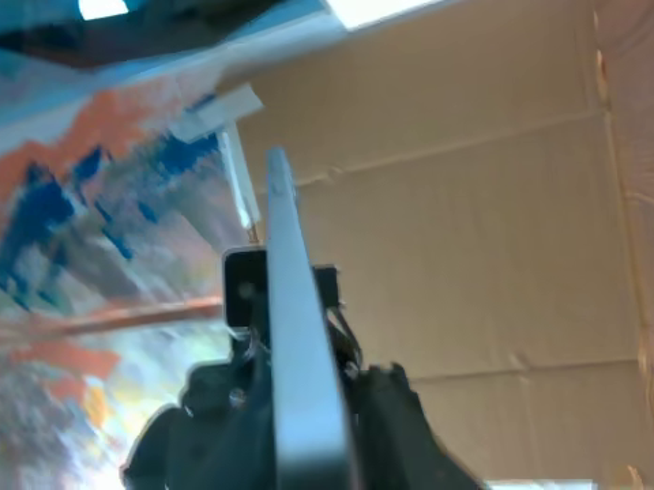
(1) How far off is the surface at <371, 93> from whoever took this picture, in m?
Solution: Looks like 0.722 m.
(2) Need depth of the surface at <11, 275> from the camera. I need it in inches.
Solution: Close to 38.8 in.
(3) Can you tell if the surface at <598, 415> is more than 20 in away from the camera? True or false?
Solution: true
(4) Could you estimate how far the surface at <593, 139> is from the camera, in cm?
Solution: Roughly 65.4 cm.
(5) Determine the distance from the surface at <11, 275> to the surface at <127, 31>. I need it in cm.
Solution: About 63.3 cm, straight-line.
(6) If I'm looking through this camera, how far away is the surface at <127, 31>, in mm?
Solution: About 738 mm from the camera.
